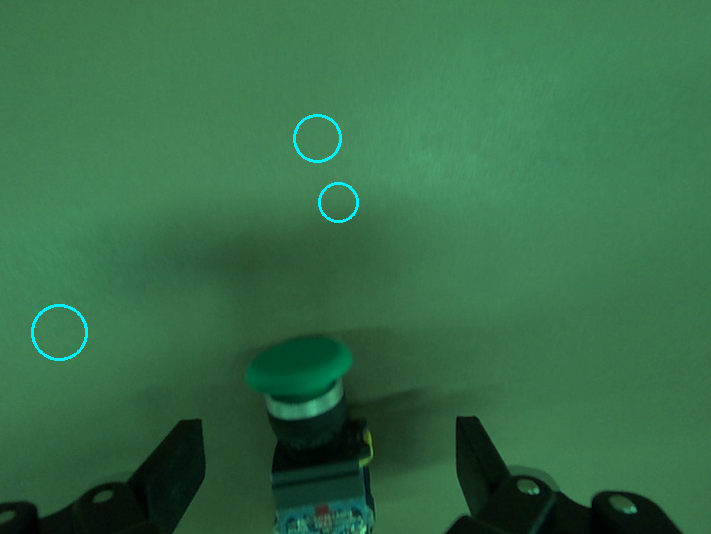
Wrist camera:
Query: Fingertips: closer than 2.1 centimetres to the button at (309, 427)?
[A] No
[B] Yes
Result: B
